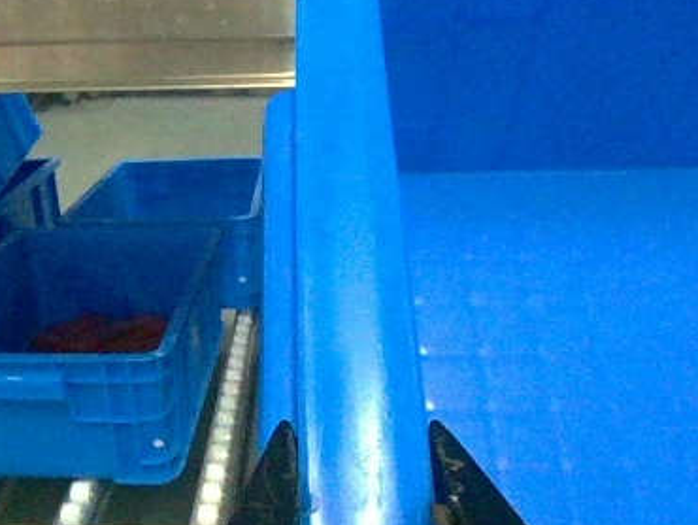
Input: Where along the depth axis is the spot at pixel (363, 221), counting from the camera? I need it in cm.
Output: 11.2 cm
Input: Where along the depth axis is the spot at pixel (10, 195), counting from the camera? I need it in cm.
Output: 108.3 cm
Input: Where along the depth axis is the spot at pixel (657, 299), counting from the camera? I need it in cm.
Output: 29.5 cm
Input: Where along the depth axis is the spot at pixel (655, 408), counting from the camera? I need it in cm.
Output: 26.9 cm
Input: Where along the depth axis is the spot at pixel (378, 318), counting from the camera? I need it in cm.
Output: 10.4 cm
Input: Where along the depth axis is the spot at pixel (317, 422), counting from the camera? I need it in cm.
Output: 9.4 cm
